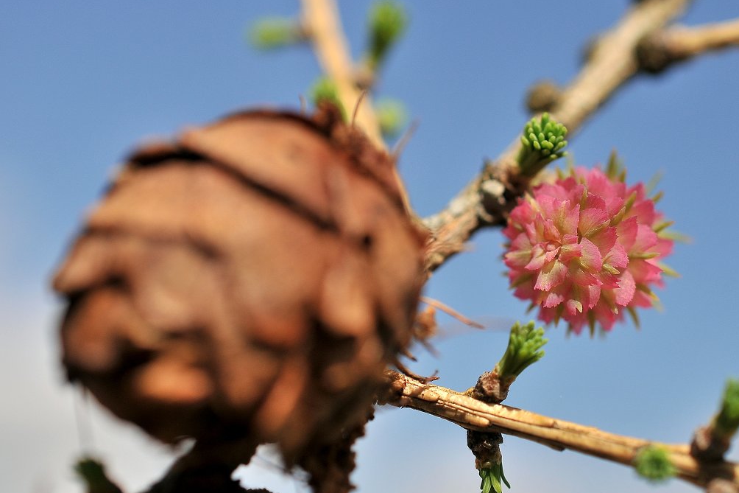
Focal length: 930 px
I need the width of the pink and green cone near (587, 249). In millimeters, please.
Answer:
16 millimeters
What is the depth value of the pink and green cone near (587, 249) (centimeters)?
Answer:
8.7 centimeters
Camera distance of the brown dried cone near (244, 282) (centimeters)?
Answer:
6.1 centimeters
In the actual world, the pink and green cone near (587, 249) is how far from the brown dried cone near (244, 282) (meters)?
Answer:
0.037 meters
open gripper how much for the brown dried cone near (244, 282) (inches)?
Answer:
1.0 inches
